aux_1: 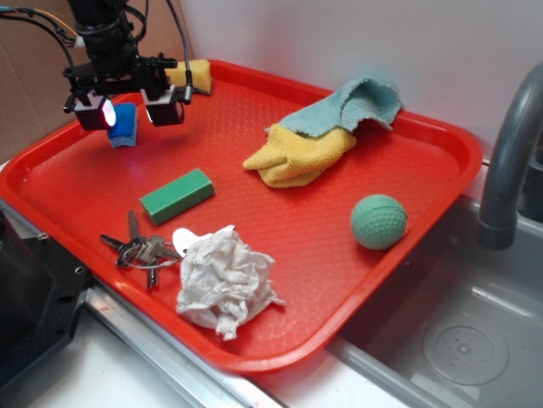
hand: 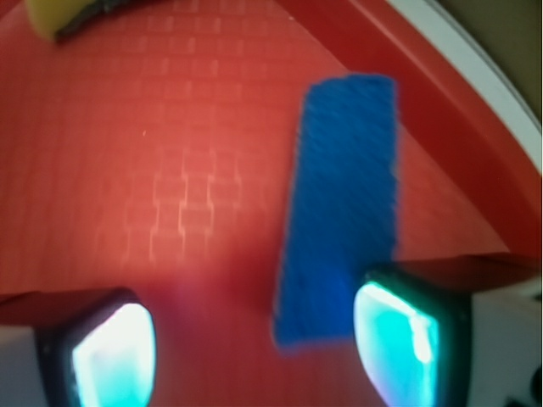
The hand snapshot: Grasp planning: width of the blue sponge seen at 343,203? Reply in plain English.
About 1.5 inches.
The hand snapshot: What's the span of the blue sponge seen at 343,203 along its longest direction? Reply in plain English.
I'd say 4.0 inches.
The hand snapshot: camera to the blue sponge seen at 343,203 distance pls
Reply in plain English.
Roughly 4.1 inches from the viewpoint.
